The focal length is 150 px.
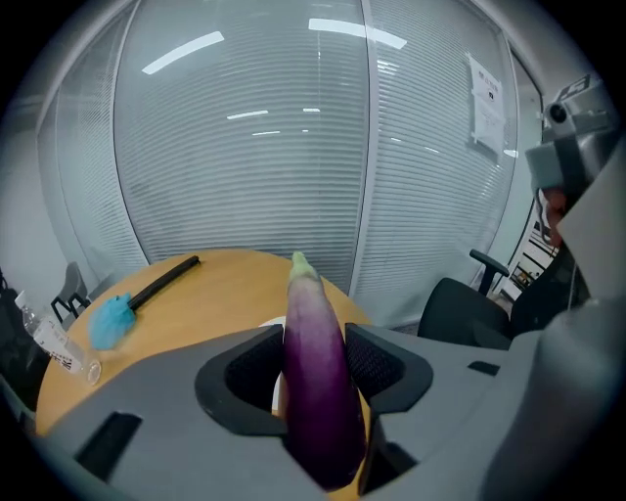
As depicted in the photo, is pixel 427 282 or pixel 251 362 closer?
pixel 251 362

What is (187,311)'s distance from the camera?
26.6cm

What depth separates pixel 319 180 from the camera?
0.473 m

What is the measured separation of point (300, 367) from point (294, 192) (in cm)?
49.7

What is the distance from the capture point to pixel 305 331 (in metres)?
0.092

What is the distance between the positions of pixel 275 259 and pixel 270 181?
0.264 meters

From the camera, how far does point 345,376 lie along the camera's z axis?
7.5 cm

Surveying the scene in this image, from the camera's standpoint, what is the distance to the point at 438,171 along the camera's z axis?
458mm

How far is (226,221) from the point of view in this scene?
511mm

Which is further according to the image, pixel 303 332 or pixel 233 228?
pixel 233 228

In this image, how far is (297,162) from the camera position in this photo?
43.8cm

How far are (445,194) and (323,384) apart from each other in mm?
803

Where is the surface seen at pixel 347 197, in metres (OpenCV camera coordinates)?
(0.124, -0.196, 0.508)

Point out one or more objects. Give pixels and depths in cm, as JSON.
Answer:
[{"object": "eggplant", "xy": [316, 362], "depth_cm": 7.6}]

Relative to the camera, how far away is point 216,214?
493mm

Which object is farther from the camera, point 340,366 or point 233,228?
point 233,228

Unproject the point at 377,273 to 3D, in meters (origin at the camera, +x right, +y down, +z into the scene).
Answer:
(0.315, 0.109, 0.692)

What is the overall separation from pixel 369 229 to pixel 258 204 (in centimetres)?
43.6
